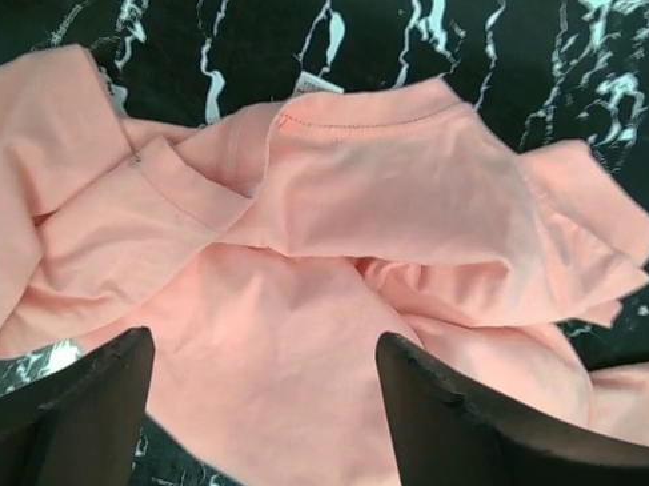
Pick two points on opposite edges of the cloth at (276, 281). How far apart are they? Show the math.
Real size ≈ 21.8 cm
Opposite edges: (200, 457), (358, 93)
Apparent size = sqrt((358 - 200)^2 + (457 - 93)^2) = 397 px
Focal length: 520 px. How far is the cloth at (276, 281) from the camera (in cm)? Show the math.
Distance = focal length * real size / apparent size = 520 * 21.8 / 397 = 28.6 cm
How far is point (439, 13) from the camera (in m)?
0.289
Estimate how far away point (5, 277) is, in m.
0.250
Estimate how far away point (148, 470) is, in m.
0.320
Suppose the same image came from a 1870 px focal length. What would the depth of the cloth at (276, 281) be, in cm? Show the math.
Distance = focal length * real size / apparent size = 1870 * 21.8 / 397 = 102.7 cm
